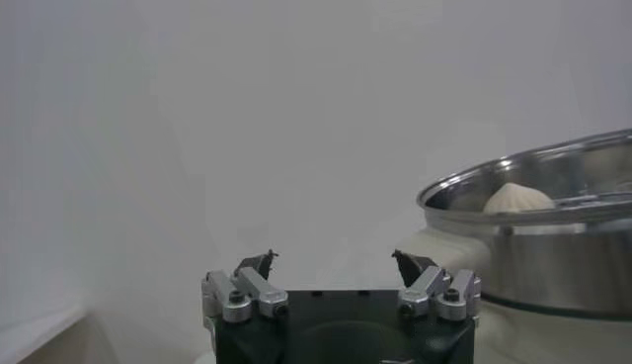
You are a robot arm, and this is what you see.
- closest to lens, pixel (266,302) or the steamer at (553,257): pixel (266,302)
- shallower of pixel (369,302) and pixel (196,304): pixel (369,302)
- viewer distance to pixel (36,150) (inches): 23.0
